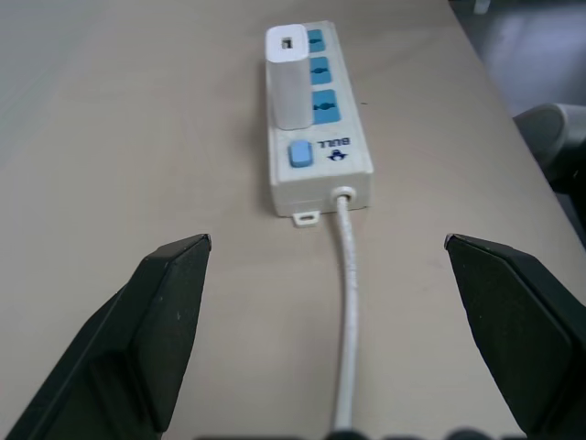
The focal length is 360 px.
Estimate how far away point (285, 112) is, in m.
0.209
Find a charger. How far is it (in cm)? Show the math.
Position in the image: (289, 78)
Endpoints: (285, 25), (292, 130)
Size in the image = sqrt((292 - 285)^2 + (130 - 25)^2) = 105 px
Real size: about 5.8 cm
Distance = focal length * real size / size in the image = 360 * 5.8 / 105 = 19.9 cm
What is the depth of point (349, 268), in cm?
19.3
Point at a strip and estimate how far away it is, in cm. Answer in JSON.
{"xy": [321, 164], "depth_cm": 20.3}
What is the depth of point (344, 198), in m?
0.209
